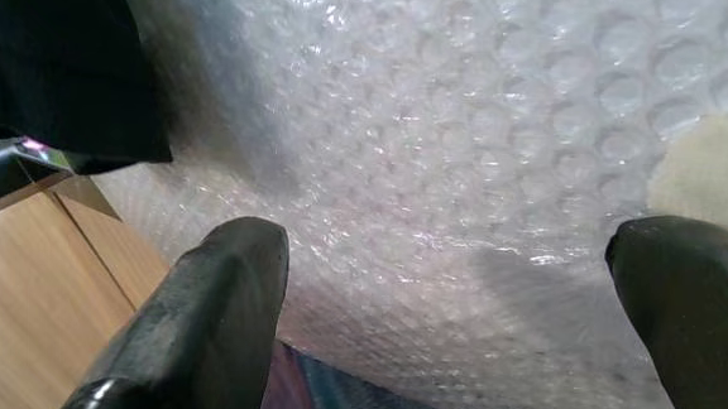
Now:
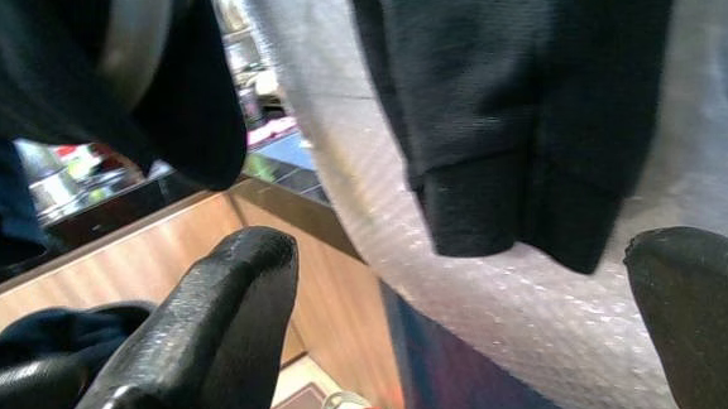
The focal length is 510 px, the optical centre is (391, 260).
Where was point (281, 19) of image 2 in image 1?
out of view
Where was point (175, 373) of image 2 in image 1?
on the gripper
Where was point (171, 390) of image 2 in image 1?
on the gripper
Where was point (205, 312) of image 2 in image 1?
on the gripper
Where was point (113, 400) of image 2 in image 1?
on the gripper
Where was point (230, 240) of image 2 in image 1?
on the gripper
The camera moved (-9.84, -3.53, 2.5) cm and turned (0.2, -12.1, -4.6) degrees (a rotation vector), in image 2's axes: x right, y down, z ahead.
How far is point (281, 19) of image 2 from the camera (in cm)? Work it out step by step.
Same point in image 1: out of view, so can't triangulate
Estimated depth ≈ 28.2 cm
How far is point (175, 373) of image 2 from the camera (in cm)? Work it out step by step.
Same point in image 1: it moves with the camera, so can't triangulate
Estimated depth ≈ 5.7 cm
